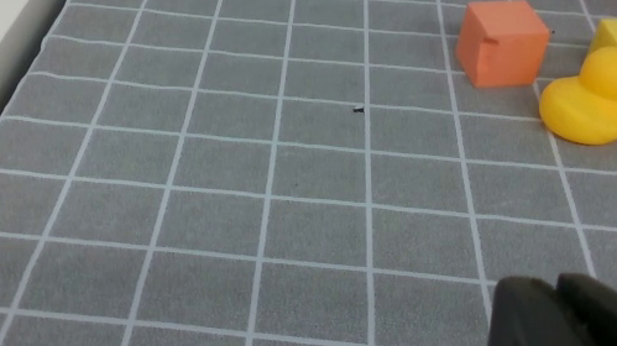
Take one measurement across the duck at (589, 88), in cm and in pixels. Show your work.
Actual size ≈ 5.0 cm
Edge pixels: (581, 144), (596, 50)
Size in the image = √((596 - 581)² + (144 - 50)²) = 95 px
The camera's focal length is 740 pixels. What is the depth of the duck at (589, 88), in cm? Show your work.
Depth = focal length × actual size / size in the image = 740 × 5.0 / 95 = 38.9 cm
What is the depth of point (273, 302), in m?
0.321
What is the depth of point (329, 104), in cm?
42.6
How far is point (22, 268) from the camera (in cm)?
33.3
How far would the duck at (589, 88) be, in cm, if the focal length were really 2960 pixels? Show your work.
Depth = focal length × actual size / size in the image = 2960 × 5.0 / 95 = 155.8 cm
